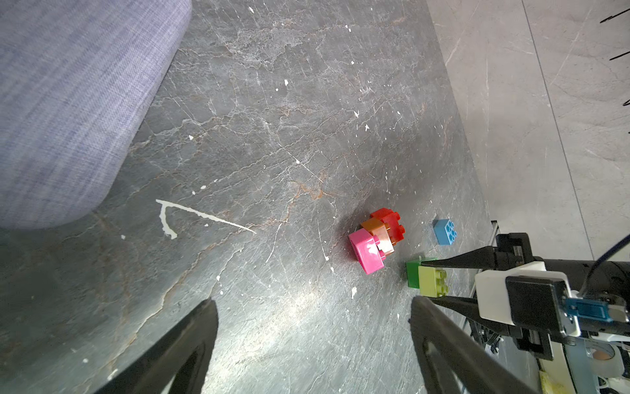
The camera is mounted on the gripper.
> What's the distance from my viewpoint to the point at [352, 344]? Use cm. Format: JSON
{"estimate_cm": 22.0}
> Next: depth of the point at [391, 146] minus depth of the point at [287, 324]. Use cm. Format: JSON
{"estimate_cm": 16.3}
> what depth is the point at [306, 196] at
Use cm. Format: JSON
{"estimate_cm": 21.5}
